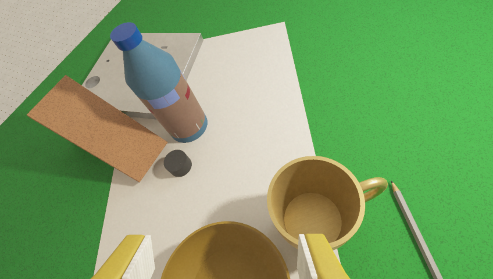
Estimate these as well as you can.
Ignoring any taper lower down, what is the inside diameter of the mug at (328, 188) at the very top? 8.4 cm.
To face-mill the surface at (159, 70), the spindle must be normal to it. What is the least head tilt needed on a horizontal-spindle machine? 28°.
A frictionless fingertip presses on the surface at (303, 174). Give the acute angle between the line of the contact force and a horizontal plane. 4°.
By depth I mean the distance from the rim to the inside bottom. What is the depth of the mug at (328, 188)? 8.8 cm.
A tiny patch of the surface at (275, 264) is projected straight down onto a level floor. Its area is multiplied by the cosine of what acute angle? 57°.
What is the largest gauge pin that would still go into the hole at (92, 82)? 3.1 cm.
